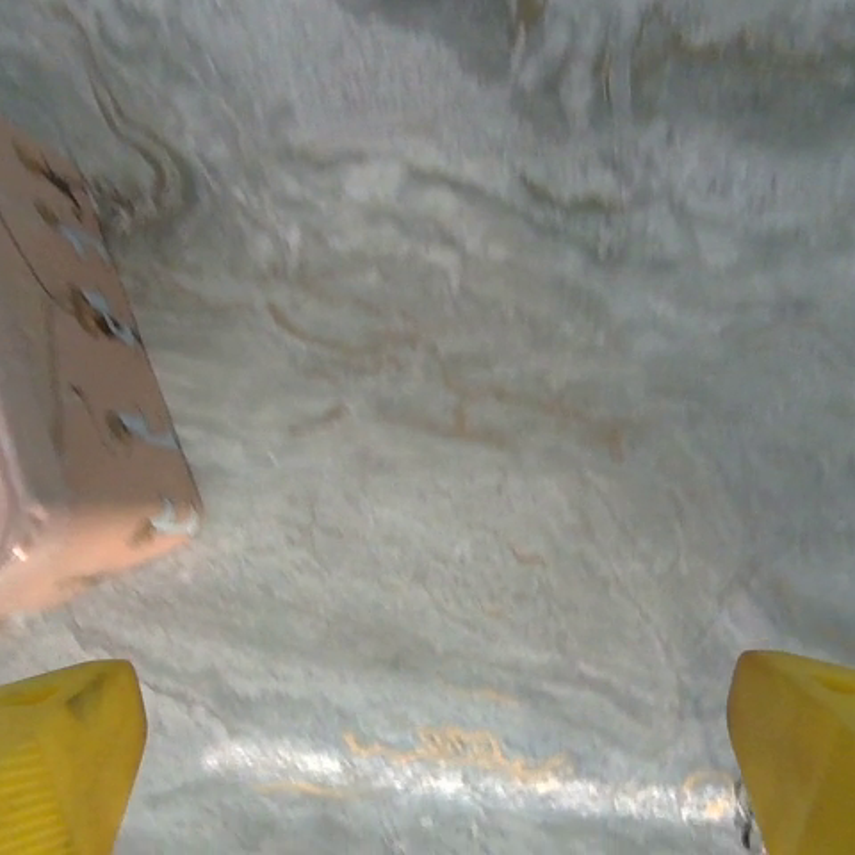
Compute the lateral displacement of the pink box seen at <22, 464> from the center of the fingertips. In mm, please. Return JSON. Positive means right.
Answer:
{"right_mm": -110}
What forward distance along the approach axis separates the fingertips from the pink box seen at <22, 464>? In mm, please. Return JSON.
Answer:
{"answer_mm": 95}
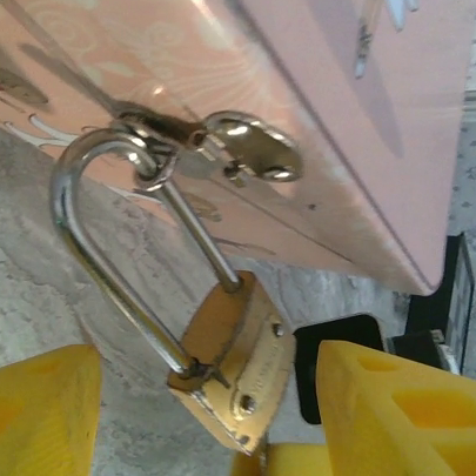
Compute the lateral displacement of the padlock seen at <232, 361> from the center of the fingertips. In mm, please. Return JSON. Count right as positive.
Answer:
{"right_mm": 5}
